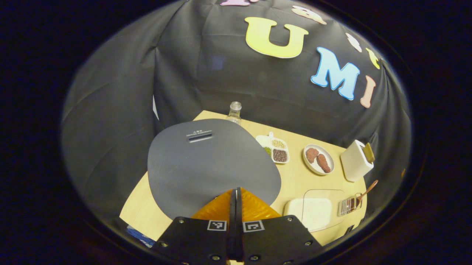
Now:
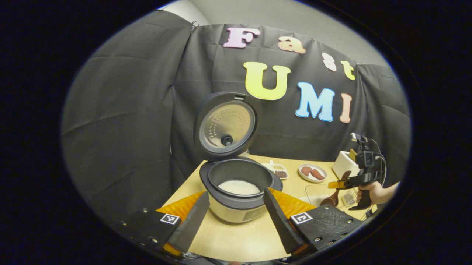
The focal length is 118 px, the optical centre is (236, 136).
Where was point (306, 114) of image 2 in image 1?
[324, 83]
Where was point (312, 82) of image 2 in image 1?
[335, 52]
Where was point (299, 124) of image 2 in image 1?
[313, 93]
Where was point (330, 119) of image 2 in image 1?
[351, 97]
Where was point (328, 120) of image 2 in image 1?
[348, 97]
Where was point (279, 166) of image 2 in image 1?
[280, 143]
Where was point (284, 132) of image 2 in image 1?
[294, 100]
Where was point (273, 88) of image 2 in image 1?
[284, 45]
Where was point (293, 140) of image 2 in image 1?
[303, 111]
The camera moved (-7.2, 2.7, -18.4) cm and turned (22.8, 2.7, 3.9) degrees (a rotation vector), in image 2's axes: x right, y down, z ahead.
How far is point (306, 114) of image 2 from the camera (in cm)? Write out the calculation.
In image 1: (324, 83)
Lens distortion: too large to triangulate
Depth ≈ 80.8 cm
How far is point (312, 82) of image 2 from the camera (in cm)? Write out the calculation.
In image 1: (335, 52)
Lens distortion: too large to triangulate
Depth ≈ 72.7 cm
